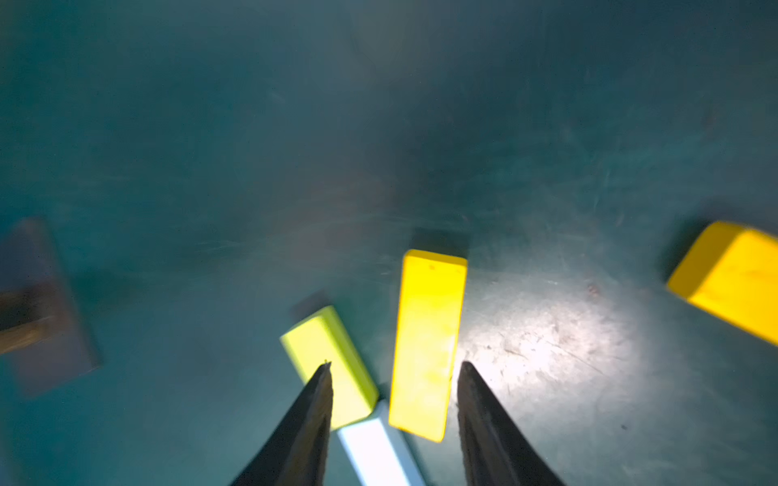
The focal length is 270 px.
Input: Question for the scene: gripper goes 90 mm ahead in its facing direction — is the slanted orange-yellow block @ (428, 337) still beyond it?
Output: No
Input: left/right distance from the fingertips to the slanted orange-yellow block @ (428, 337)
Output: Right: 19 mm
